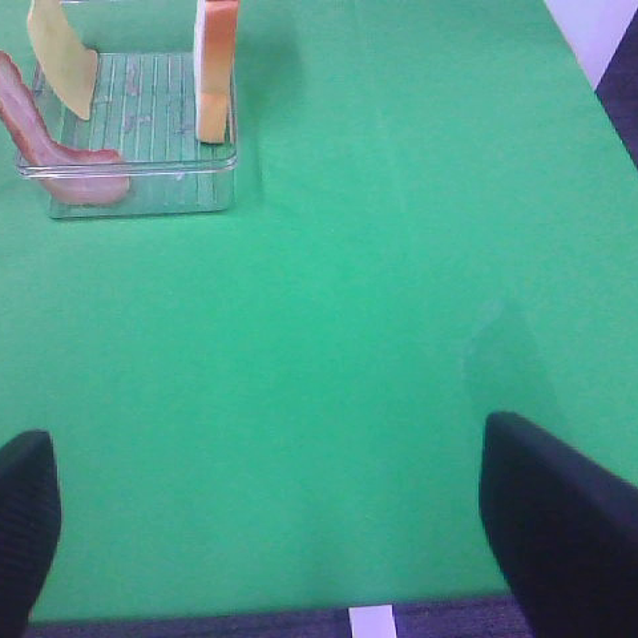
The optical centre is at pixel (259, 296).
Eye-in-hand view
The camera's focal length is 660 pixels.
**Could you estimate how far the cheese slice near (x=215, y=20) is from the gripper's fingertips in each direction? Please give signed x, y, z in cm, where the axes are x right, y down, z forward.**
-2.5, -19.0, 26.7

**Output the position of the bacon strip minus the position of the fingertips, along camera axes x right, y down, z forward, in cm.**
-14.4, -14.5, 27.1

